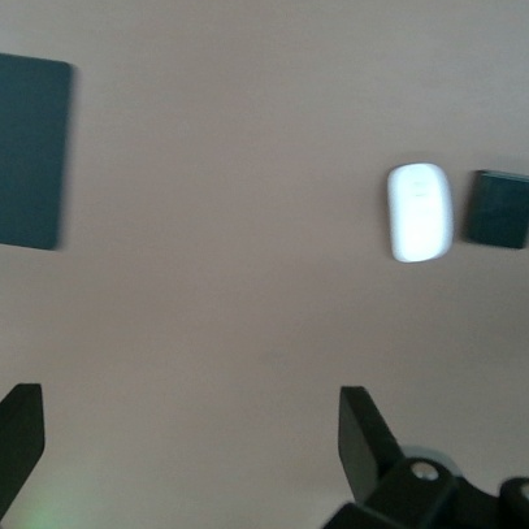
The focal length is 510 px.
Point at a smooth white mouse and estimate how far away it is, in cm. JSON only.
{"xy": [419, 187], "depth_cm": 56.1}
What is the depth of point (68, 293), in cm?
58.8
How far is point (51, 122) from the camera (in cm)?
54.7
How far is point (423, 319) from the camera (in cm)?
61.1
